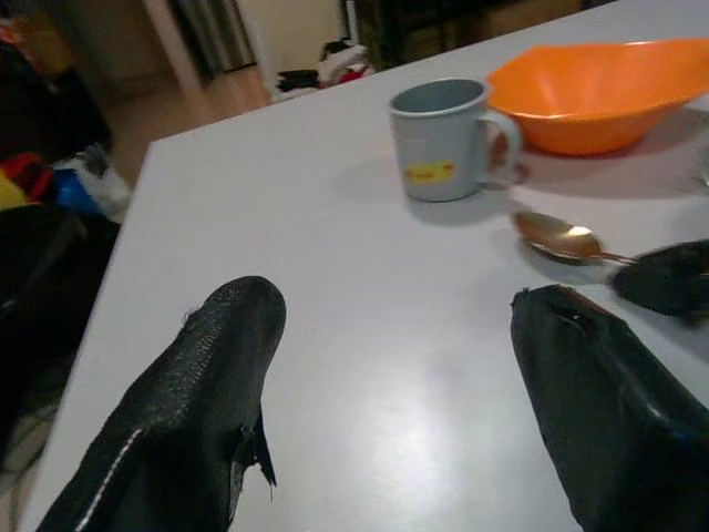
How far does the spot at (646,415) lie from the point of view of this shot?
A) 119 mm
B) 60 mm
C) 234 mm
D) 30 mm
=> B)
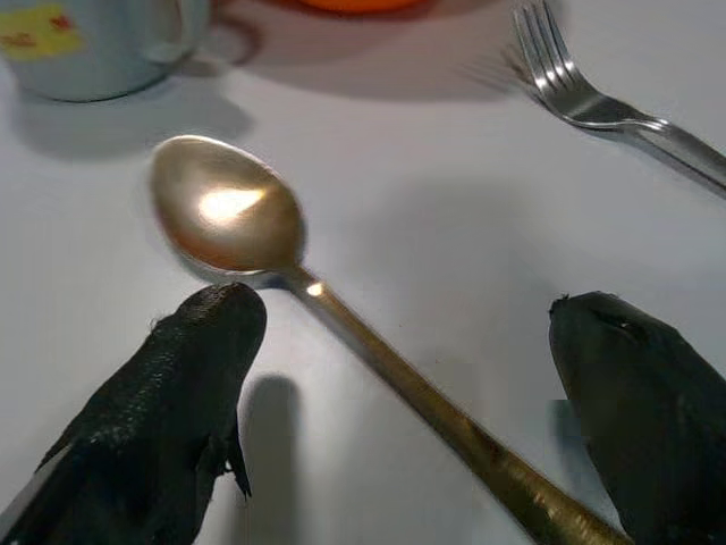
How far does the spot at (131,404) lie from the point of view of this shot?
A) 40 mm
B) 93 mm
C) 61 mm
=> C)
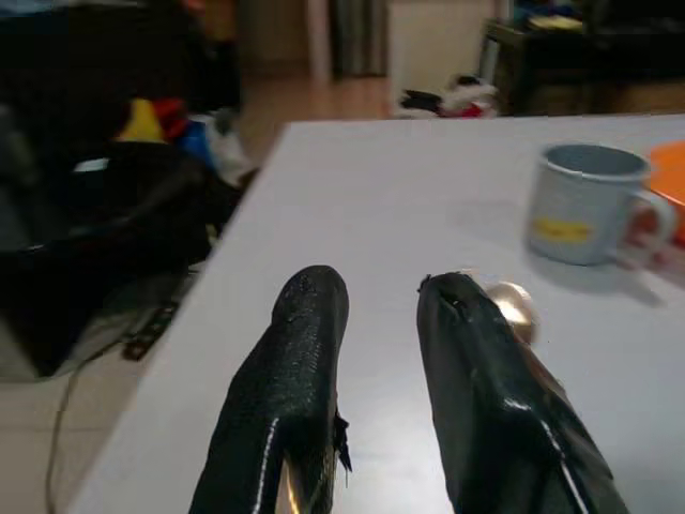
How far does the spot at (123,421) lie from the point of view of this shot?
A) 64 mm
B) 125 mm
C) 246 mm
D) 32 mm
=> C)
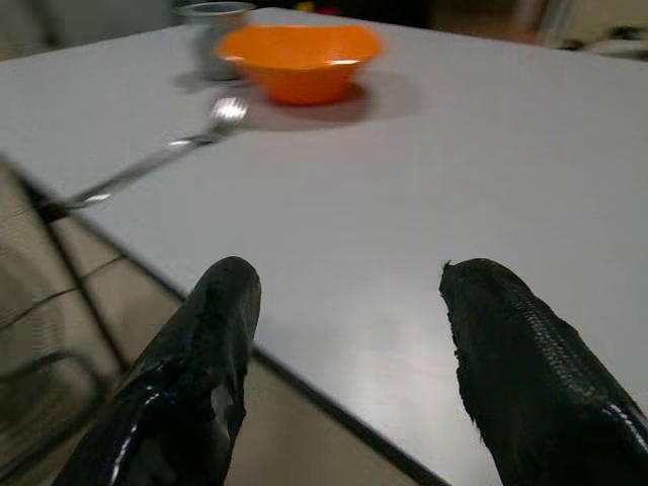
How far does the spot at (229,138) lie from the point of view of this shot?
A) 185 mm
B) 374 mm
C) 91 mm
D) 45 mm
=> B)
